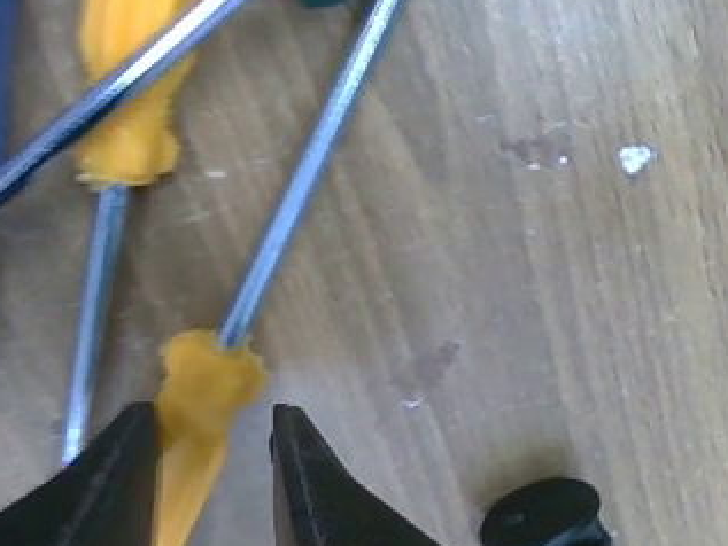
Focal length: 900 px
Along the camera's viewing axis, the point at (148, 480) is 13 centimetres out.
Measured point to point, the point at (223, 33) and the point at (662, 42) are 7 centimetres apart.
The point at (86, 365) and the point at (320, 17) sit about 7 centimetres from each other.
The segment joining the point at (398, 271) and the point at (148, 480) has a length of 6 centimetres.
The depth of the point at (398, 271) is 16 centimetres.
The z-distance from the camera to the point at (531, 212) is 16 centimetres.
